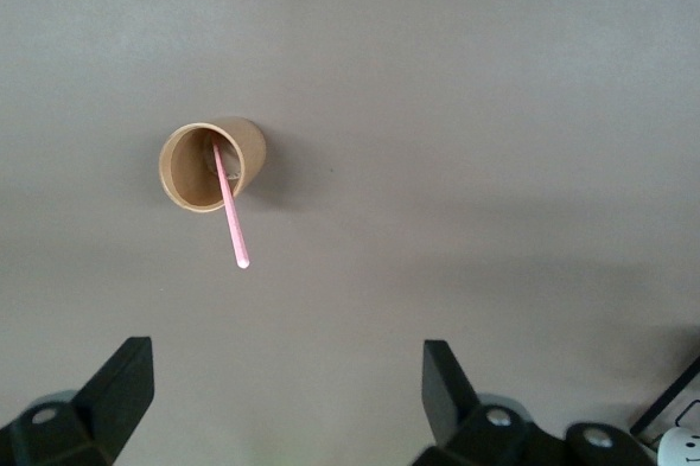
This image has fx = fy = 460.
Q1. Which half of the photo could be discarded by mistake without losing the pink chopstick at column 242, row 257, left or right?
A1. right

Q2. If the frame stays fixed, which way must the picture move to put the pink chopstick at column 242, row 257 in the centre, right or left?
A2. right

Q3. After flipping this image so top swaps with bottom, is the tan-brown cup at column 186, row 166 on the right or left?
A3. left

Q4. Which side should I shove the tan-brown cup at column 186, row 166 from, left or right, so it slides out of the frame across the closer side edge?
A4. right

